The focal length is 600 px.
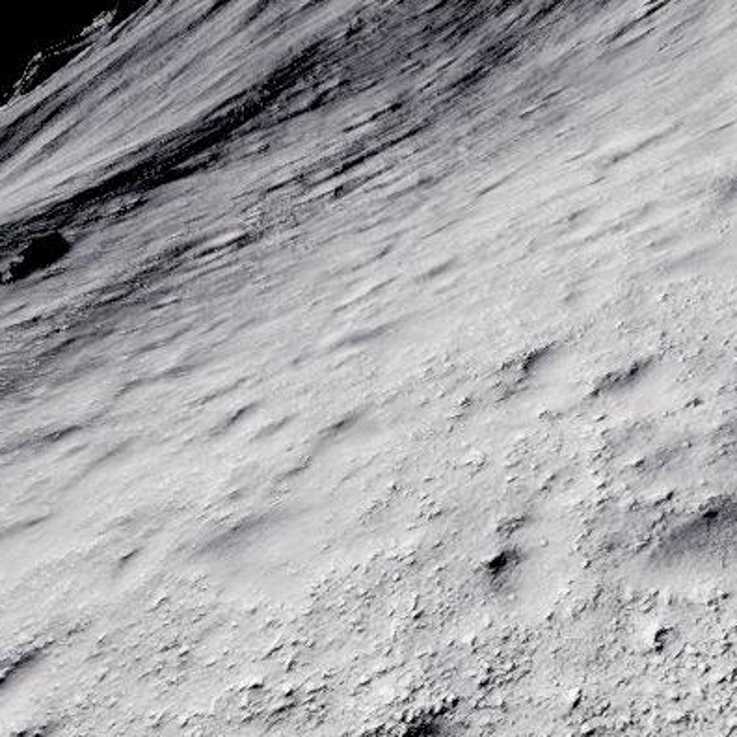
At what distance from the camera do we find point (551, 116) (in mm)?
15867

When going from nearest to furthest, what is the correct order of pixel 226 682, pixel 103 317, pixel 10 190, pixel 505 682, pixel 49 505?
pixel 505 682, pixel 226 682, pixel 49 505, pixel 103 317, pixel 10 190

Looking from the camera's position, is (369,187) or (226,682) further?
(369,187)

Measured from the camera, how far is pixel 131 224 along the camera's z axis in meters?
24.8

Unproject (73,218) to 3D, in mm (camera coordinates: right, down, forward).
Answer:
(-13784, -6803, 28229)

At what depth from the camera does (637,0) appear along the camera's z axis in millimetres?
20169

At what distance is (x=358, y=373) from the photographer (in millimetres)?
7985

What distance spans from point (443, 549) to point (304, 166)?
20446 millimetres

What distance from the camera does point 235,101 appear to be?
36.0 m

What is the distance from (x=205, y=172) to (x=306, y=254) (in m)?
15.1

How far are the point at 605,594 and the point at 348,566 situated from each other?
1968 mm

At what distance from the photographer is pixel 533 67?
795 inches

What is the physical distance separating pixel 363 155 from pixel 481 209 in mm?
10067

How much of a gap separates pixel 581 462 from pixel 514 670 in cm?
192

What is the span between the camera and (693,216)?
26.1 ft

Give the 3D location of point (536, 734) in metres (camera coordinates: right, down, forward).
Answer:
(0.89, 1.93, 2.96)

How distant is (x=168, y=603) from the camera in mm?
5134

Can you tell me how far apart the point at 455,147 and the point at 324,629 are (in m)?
16.0

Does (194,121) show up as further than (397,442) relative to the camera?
Yes

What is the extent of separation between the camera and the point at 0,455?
33.8 ft

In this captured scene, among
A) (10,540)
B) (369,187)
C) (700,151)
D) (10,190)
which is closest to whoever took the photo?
(10,540)

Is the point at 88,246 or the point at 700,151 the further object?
the point at 88,246

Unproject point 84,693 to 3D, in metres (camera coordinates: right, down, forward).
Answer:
(-2.33, 2.67, 4.50)
